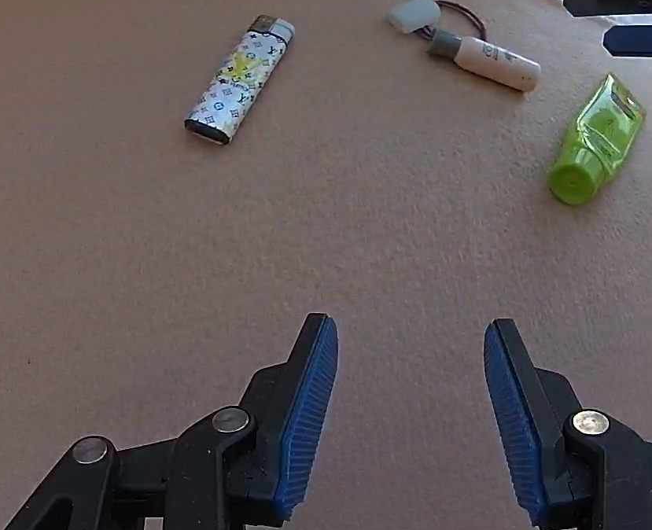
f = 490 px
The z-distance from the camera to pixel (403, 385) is 19.1 centimeters.
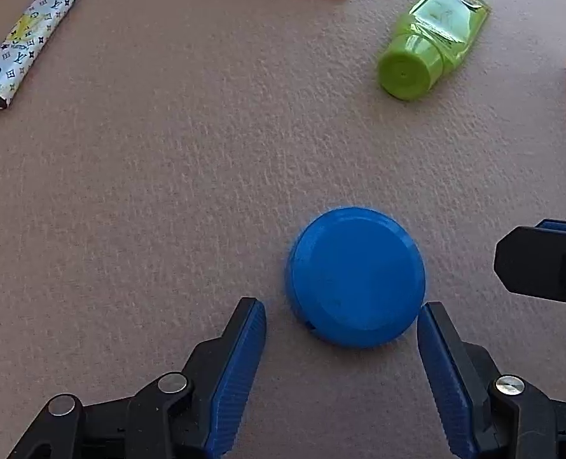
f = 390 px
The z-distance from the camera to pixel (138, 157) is 14.0 centimeters.
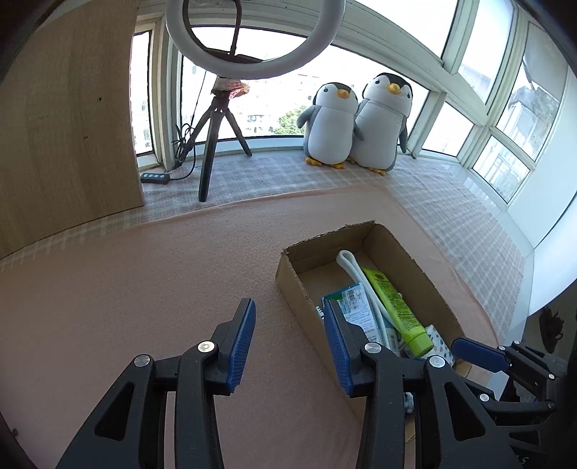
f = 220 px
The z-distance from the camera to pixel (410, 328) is 21.5 centimeters.
